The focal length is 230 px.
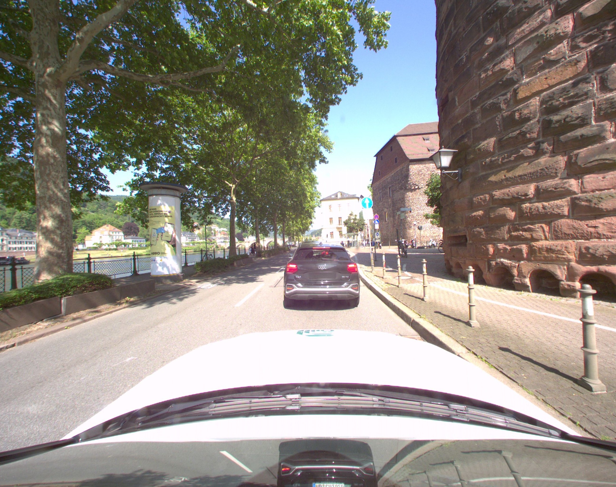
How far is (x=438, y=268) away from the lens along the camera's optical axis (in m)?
9.38

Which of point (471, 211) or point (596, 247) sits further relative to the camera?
point (471, 211)

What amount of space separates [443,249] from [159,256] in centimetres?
1134

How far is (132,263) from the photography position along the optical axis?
41.3ft

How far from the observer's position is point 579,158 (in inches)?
169

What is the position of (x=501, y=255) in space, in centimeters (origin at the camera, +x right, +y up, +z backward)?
(455, -32, -553)

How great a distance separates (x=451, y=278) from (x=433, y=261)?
5.57 m

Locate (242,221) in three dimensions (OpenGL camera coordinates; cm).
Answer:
(-1148, 329, -3783)

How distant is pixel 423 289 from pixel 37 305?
28.8 ft

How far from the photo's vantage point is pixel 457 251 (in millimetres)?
6967

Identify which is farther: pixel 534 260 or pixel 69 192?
pixel 69 192

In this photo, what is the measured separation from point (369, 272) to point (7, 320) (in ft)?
31.2

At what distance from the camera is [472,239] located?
6.19 metres

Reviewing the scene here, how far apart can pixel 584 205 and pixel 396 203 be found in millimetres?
41395

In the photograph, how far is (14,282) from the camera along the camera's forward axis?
7616mm

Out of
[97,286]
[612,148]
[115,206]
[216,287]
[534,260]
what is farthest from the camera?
[115,206]

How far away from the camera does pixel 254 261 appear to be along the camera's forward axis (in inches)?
846

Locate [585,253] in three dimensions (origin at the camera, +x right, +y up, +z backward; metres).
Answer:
(5.08, -0.21, -4.29)

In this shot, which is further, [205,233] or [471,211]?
[205,233]

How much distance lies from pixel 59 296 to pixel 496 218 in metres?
10.3

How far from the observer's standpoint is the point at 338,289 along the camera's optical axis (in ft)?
16.5

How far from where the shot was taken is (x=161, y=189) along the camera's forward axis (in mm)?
10016

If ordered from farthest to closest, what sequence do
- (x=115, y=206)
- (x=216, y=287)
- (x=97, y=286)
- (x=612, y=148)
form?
1. (x=115, y=206)
2. (x=216, y=287)
3. (x=97, y=286)
4. (x=612, y=148)
